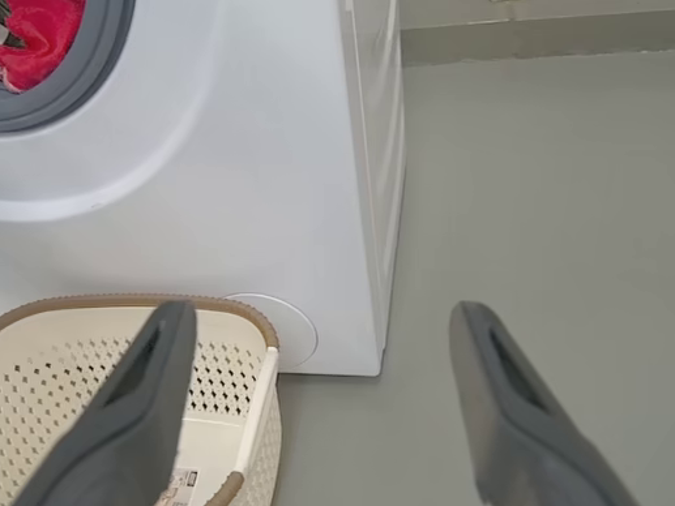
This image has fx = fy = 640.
Work out how far the spot at pixel column 611, row 115 is from the camera's viewpoint. Reply in plain English.
Answer:
Roughly 41.0in.
Is the spot at pixel column 512, row 228 or is the spot at pixel column 529, row 88 the farther one from the camera? Reply in plain English.
Answer:
It would be the spot at pixel column 529, row 88.
The spot at pixel column 363, row 134 — depth? Reply in plain English.
Answer:
About 20.5in from the camera.
Is the spot at pixel column 490, row 12 at less than 70in from the camera? Return a boolean.
Answer:
true
If I'm looking through this camera, how far away is the spot at pixel column 473, row 145? Reply in plain English.
Answer:
Estimated at 40.3in.
What's the distance to the spot at pixel column 405, row 297 from the camera position? Reply in plain English.
Answer:
Estimated at 30.2in.
